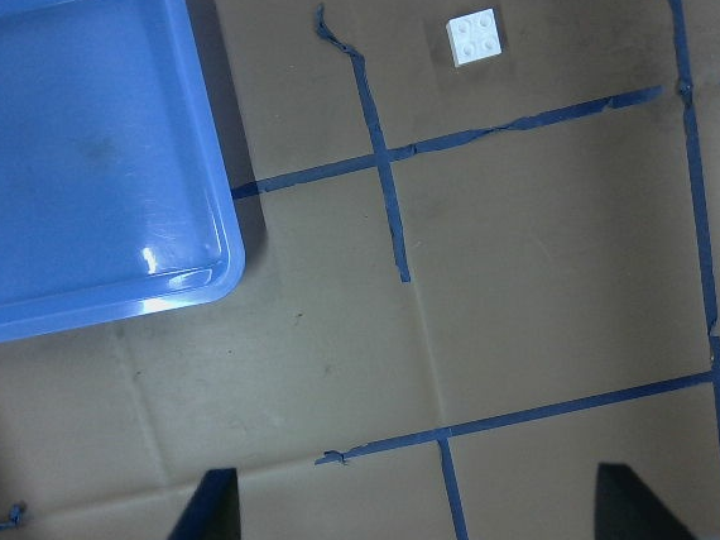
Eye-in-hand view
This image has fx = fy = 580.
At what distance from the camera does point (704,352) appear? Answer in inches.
19.1
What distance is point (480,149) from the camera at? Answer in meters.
0.454
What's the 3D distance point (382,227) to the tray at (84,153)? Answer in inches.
9.5
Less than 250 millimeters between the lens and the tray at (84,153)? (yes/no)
No
